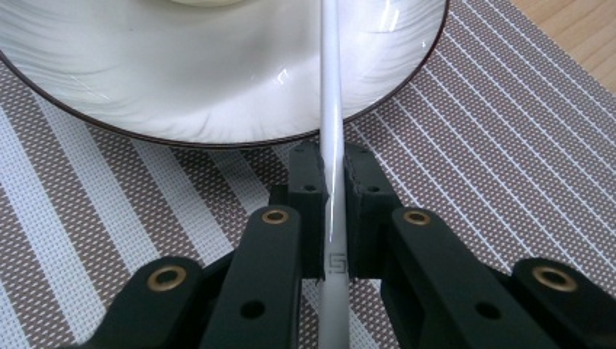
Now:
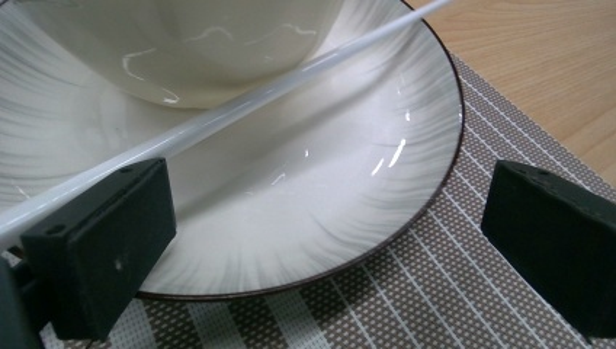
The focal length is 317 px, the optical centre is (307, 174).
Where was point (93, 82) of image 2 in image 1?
out of view
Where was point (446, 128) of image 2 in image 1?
[430, 9]
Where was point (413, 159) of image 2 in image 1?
[401, 40]
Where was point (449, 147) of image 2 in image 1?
[432, 24]
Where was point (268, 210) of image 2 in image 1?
[277, 92]
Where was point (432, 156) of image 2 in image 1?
[417, 34]
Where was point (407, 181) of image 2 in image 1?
[396, 58]
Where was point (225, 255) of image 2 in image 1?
[248, 125]
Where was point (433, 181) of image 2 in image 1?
[417, 52]
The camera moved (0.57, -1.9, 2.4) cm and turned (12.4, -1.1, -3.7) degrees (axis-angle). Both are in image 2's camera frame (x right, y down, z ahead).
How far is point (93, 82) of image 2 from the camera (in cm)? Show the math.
Same point in image 1: out of view, so can't triangulate
Depth by eye ~ 13.6 cm
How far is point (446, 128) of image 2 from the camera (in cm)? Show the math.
Same point in image 1: (430, 9)
Lens distortion: small
Without the rotation = (430, 9) rotated by (-12.4, 1.1, 3.7) degrees = (435, 95)
Shift in y = 95 - 128 = -33 px
Pixels from centre = 95 - 174 = -79 px
Depth = (focal length * move down - pixels from centre * move ahead) / shift = (317 * (-1.9) - (-79) * 2.4) / (-33) = (-602.3 - (-189.6)) / (-33) = -412.7 / (-33) = 12.5 cm
